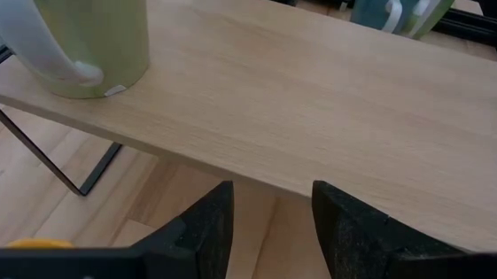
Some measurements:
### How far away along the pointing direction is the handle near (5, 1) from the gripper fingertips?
0.9 centimetres

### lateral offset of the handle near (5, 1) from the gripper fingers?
9.2 centimetres to the left

